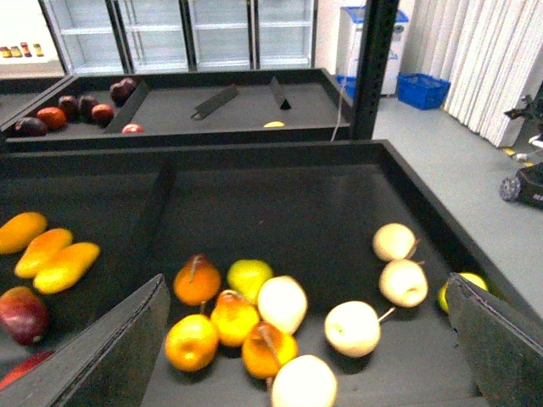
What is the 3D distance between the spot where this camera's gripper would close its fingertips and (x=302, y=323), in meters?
0.485

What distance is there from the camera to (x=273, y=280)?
0.565 meters

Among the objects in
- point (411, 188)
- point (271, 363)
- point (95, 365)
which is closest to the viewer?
point (95, 365)

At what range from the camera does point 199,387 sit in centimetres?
46.9

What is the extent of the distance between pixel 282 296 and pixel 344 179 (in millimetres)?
496

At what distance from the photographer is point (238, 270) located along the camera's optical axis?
1.999ft

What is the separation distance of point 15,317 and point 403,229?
0.685 metres

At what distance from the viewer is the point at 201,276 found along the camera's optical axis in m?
0.568

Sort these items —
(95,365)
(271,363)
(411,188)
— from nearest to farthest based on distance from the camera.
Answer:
1. (95,365)
2. (271,363)
3. (411,188)

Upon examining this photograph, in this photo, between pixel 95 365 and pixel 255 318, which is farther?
pixel 255 318

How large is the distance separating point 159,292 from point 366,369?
0.477 meters

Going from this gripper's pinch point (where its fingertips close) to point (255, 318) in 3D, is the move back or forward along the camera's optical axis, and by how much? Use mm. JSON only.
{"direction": "forward", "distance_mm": 413}

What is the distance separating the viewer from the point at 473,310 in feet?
0.284

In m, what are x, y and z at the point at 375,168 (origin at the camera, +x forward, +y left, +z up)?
(0.985, -0.302, 0.115)

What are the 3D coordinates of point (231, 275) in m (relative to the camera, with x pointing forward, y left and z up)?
(0.615, 0.074, -0.125)

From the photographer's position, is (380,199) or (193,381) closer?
(193,381)

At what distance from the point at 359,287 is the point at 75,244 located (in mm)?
572

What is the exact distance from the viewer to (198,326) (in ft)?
1.564

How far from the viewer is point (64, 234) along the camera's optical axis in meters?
0.726

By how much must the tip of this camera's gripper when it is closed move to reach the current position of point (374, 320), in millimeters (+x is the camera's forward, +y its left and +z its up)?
(384, -140, -140)

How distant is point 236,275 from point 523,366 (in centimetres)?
55.0

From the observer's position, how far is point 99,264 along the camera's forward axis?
2.148 ft

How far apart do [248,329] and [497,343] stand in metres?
0.446

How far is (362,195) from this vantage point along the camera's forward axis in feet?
2.871

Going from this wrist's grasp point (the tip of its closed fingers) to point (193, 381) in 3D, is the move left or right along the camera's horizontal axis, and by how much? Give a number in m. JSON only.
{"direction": "left", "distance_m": 0.118}

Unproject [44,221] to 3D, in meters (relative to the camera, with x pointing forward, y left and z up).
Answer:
(0.774, 0.526, -0.033)

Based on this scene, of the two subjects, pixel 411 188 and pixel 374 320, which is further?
pixel 411 188
